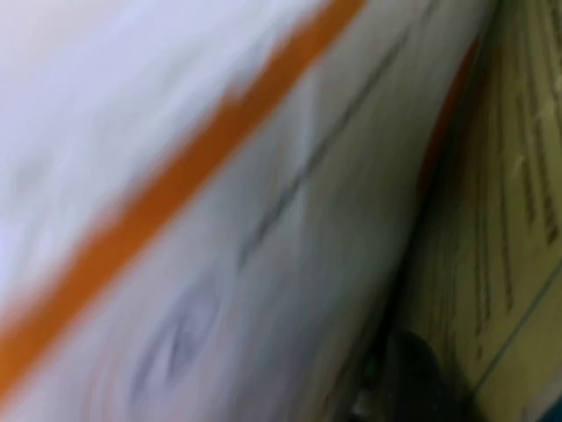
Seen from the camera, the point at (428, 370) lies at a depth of 9.1 centimeters.
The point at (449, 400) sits 8.2 centimeters from the camera.
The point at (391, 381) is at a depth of 8.9 centimeters.
